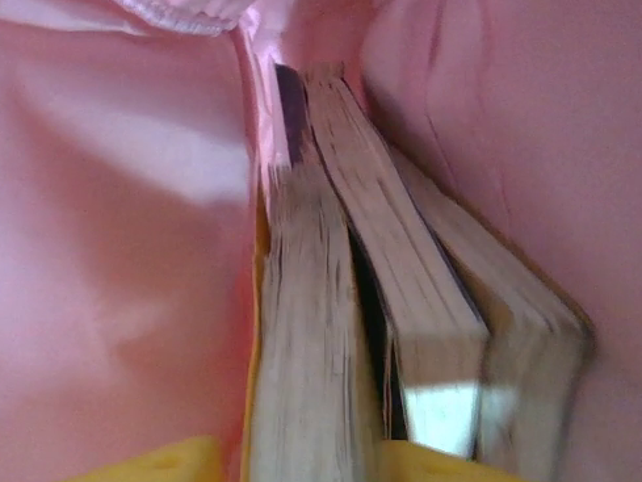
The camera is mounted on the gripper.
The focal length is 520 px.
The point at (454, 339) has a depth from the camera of 3.8 in.
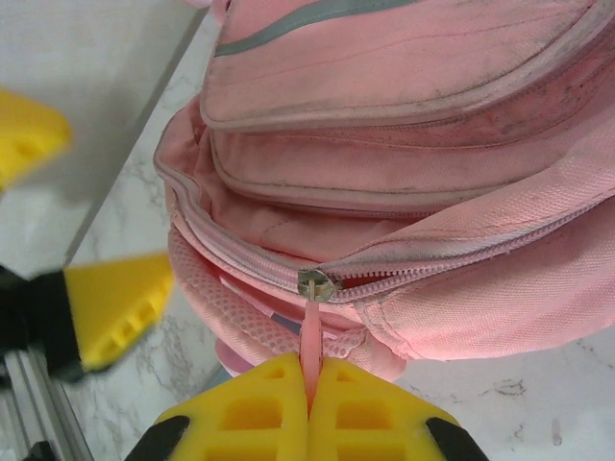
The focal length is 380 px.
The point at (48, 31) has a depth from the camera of 16.6 in.
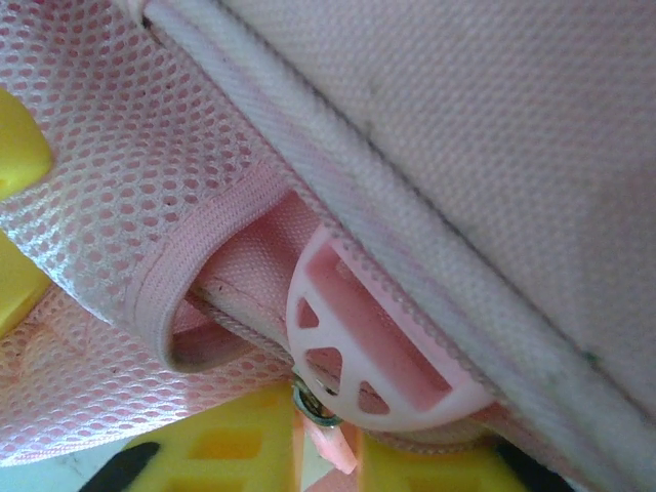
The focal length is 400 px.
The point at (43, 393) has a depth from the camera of 3.6 in.
